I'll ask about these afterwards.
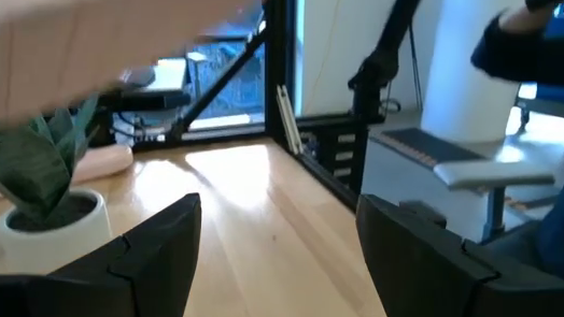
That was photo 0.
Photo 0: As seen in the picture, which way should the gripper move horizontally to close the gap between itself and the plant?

left

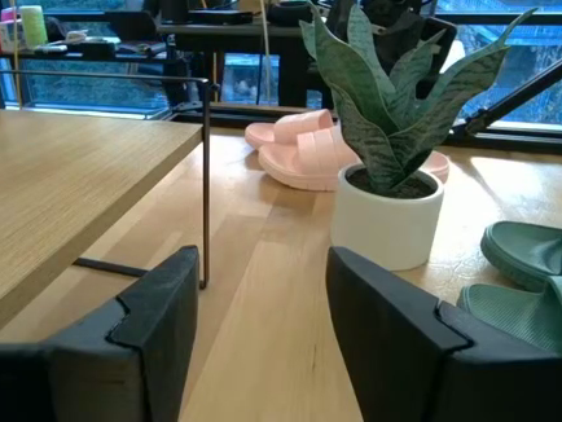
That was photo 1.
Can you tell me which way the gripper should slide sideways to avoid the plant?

left

